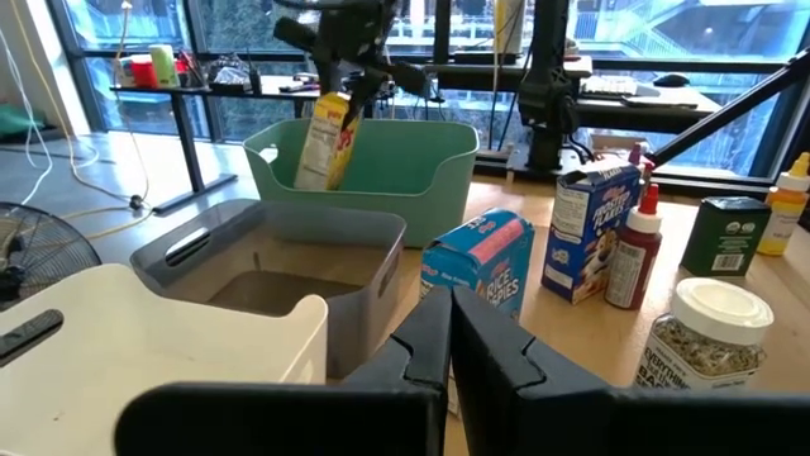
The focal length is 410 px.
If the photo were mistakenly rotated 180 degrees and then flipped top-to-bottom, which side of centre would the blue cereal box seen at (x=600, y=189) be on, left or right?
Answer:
Left.
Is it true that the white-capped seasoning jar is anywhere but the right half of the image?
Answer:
No.
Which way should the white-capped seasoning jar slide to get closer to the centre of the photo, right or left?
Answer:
Left.
